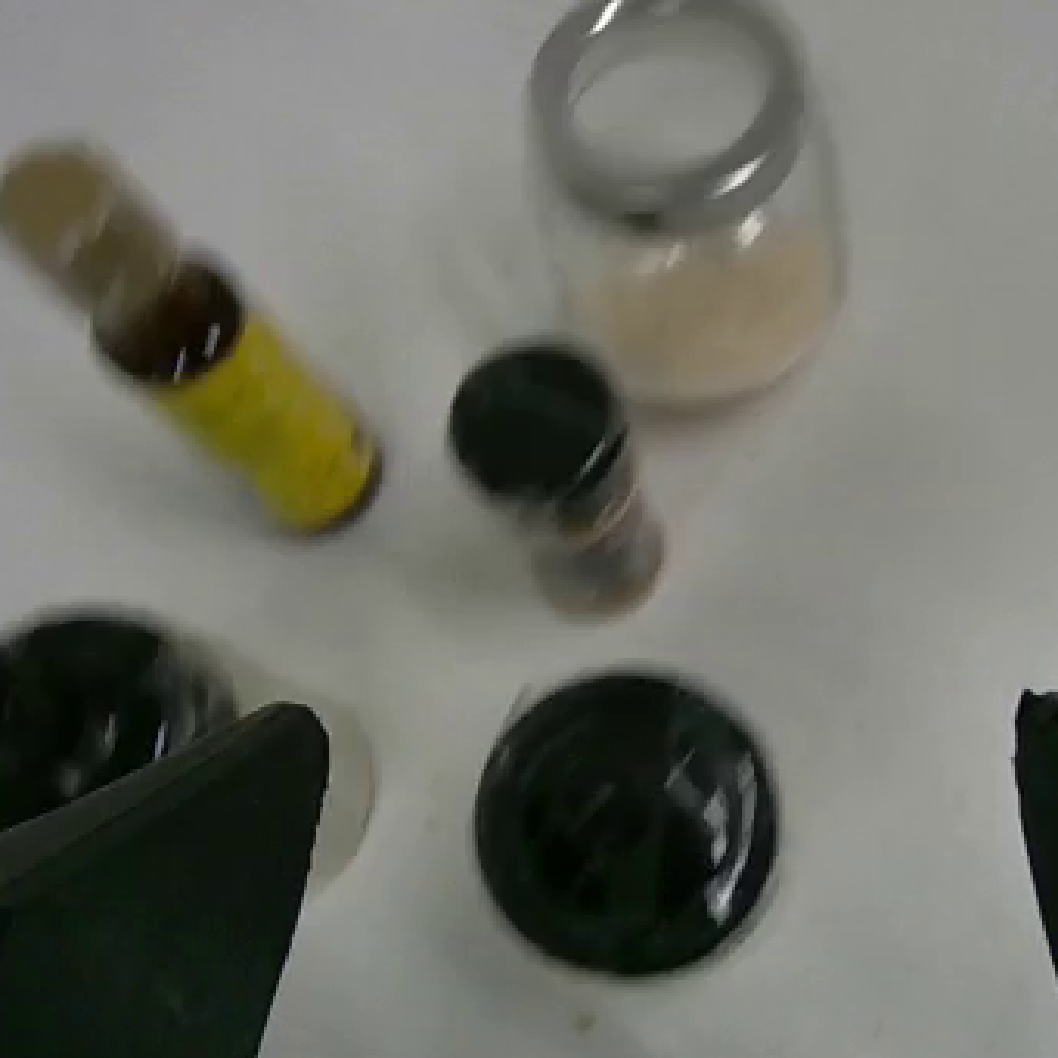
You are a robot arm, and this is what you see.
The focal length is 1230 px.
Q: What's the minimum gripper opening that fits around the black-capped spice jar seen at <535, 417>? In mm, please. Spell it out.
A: thirty-two millimetres
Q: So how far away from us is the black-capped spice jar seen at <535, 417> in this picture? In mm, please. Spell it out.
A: two hundred seventy-two millimetres
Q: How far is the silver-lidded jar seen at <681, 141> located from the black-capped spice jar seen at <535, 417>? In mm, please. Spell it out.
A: eighty-two millimetres
